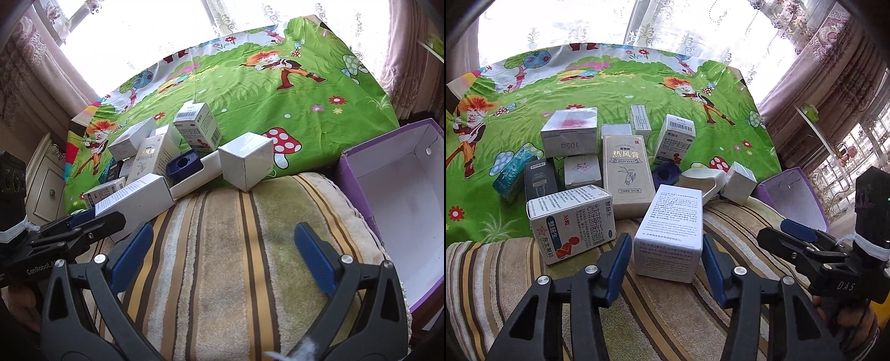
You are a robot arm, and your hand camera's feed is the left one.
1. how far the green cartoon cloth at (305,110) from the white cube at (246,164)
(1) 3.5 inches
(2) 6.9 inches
2
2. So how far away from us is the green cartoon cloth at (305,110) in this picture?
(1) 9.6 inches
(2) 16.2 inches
1
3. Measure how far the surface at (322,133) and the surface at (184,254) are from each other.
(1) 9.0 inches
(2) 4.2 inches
1
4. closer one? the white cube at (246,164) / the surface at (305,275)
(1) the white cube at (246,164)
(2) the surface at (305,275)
2
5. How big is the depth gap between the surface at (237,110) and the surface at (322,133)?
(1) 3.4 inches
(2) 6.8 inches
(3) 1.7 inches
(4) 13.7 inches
1
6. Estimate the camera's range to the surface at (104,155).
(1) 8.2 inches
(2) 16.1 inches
2
